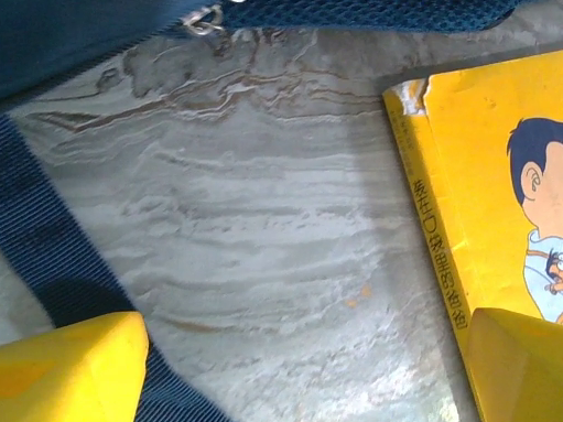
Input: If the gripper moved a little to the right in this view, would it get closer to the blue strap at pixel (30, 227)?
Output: No.
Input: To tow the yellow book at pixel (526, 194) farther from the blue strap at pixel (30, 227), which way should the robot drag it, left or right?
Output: Right.
